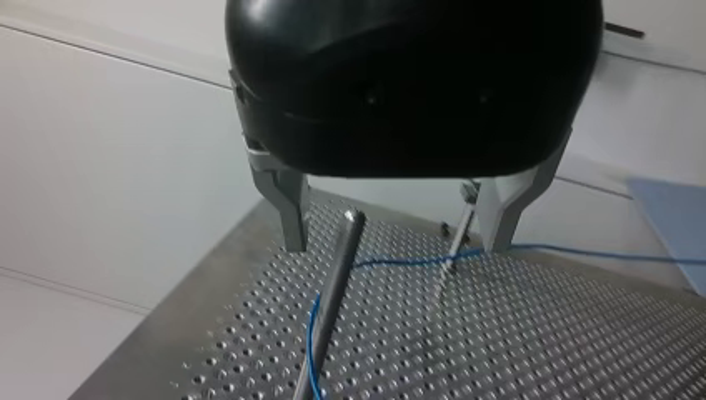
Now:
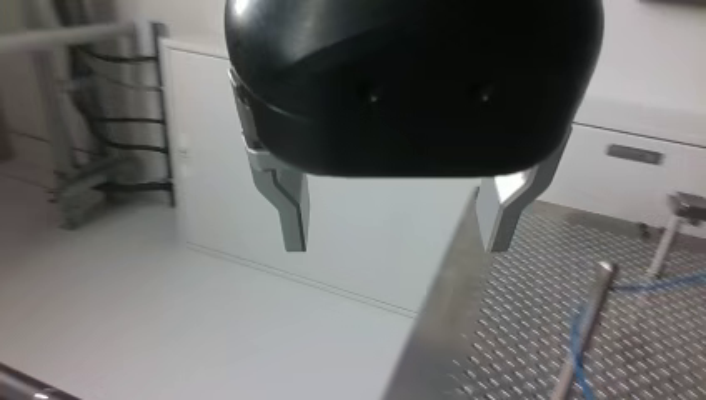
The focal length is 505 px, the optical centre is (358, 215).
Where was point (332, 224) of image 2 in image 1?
[138, 232]
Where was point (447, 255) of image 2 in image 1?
[220, 243]
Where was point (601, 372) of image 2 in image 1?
[374, 369]
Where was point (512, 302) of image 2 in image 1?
[285, 294]
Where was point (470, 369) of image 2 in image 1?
[205, 372]
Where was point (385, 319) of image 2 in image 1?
hidden
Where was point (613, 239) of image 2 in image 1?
[413, 235]
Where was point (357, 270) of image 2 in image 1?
[168, 286]
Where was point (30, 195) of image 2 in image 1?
out of view
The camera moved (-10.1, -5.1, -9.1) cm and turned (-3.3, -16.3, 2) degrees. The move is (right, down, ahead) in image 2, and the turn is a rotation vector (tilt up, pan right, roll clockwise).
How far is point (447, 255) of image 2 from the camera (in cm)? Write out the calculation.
Match in image 1: (220, 243)
Lens distortion: small
With the camera's turn undone = (220, 243) rotated by (3.3, 16.3, -2) degrees = (368, 215)
Parallax in x = 368 − 447 = -79 px
Pixels from centre = 368 − 358 = 10 px
Depth = (focal length × move right − pixels from centre × move ahead) ÷ parallax = (505 × (-10.1) − 10 × (-9.1)) ÷ (-79) = (-5100.5 − (-91)) ÷ (-79) = -5009.5 ÷ (-79) = 63.4 cm
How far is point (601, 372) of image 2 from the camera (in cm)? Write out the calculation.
Match in image 1: (374, 369)
Lens distortion: small
With the camera's turn undone = (374, 369) rotated by (3.3, 16.3, -2) degrees = (527, 341)
Parallax in x = 527 − 601 = -74 px
Pixels from centre = 527 − 358 = 169 px
Depth = (focal length × move right − pixels from centre × move ahead) ÷ parallax = (505 × (-10.1) − 169 × (-9.1)) ÷ (-74) = (-5100.5 − (-1537.9)) ÷ (-74) = -3562.6 ÷ (-74) = 48.1 cm
